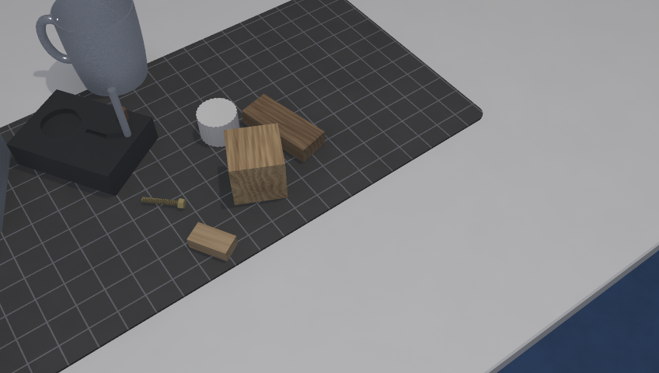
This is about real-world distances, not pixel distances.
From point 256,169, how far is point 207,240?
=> About 8.1 cm
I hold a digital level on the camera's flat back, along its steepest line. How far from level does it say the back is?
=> About 38 deg
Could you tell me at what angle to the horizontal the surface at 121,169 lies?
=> About 90 deg
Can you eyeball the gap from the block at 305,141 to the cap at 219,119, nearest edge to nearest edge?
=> About 0.6 cm
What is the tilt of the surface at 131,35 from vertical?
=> About 1 deg
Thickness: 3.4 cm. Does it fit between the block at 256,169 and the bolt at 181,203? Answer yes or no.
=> Yes
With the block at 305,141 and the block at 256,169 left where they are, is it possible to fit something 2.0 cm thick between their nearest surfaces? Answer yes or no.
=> No
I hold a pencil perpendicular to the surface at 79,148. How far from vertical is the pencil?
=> About 0 deg
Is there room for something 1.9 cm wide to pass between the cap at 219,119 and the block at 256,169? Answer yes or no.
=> Yes
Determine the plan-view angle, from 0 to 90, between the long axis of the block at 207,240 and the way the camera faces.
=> About 68 deg
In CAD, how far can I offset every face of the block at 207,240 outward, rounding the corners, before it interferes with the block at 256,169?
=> About 3.9 cm
